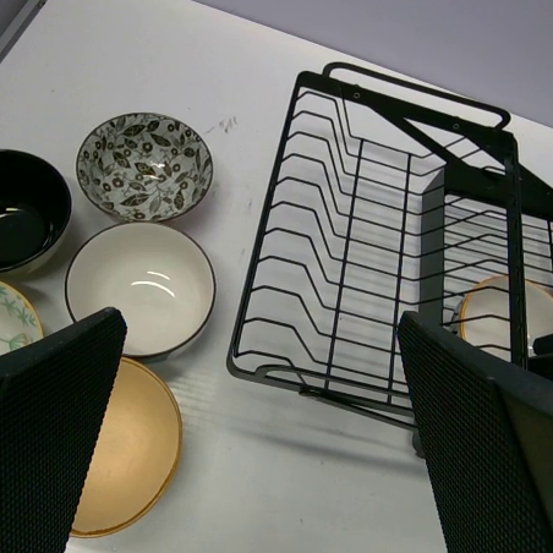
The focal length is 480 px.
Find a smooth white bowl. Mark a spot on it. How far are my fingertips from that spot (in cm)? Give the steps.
Where the fingertips would meet: at (259, 319), depth ≈ 14.9 cm
Smooth white bowl: at (146, 270), depth ≈ 42.0 cm
Forward = object depth - fingertip depth = 42.0 - 14.9 = 27.1 cm
Right of the fingertips ≈ -11.0 cm
Down from the fingertips ≈ -1.0 cm
Straight-line distance = √(forward² + right² + down²) = √(27.1² + (-11.0)² + (-1.0)²) = 29.3 cm
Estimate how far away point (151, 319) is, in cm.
41.6
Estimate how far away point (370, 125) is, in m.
0.575
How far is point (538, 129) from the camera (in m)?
0.631
